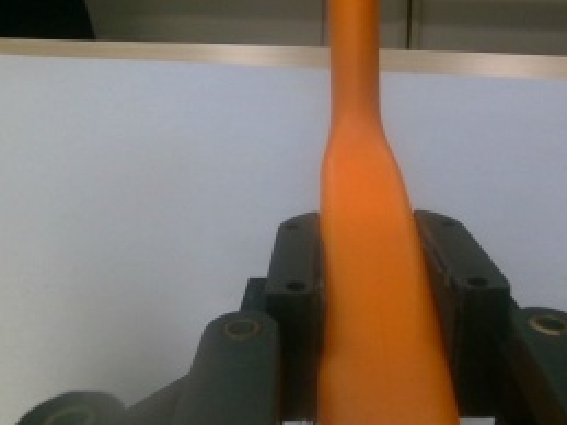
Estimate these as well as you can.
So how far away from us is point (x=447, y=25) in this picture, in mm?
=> Approximately 1352 mm.
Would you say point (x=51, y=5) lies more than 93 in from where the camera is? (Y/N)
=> N
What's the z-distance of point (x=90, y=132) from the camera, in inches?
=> I'd estimate 13.6 in.
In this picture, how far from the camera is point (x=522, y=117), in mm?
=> It's 295 mm away.
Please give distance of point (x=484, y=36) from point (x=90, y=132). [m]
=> Straight line: 1.297 m.
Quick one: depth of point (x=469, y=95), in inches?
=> It's roughly 12.8 in from the lens.
